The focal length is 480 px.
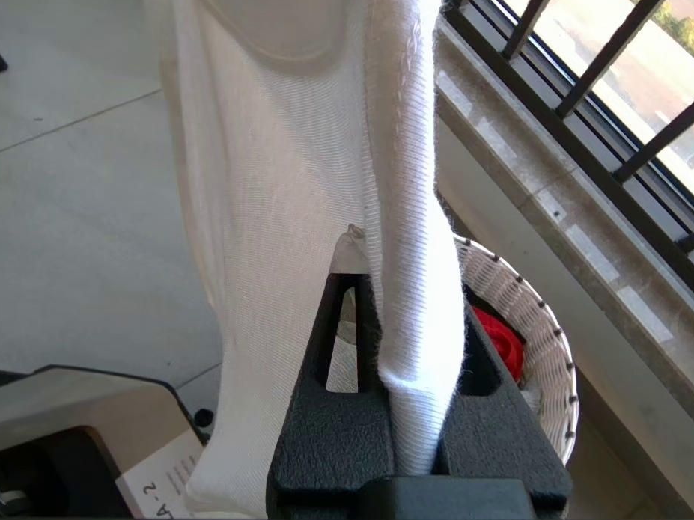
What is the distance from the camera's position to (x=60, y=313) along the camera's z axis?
2.852 ft

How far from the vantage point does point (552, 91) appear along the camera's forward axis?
72.2 cm

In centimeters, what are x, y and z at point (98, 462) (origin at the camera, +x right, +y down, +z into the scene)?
(-26.5, 21.6, 51.0)

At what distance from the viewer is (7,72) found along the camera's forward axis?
1.072 m

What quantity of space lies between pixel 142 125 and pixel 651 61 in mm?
936

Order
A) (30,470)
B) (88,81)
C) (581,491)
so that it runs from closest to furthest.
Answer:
1. (30,470)
2. (581,491)
3. (88,81)

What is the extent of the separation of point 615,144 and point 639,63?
108 mm

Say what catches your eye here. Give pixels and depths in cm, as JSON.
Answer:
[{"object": "white woven basket", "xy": [542, 344], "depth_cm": 57.7}]

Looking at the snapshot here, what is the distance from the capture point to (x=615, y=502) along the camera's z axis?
752 mm

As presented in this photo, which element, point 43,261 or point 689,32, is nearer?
point 689,32

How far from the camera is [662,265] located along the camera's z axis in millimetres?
668

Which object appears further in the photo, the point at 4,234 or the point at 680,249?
the point at 4,234

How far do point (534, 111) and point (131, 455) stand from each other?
2.367ft

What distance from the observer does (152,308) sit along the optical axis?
88.3cm

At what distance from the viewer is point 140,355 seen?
844 mm

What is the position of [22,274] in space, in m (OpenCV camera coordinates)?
(-0.605, 0.028, 0.895)

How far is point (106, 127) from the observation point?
3.375 ft

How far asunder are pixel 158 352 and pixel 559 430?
64.8cm
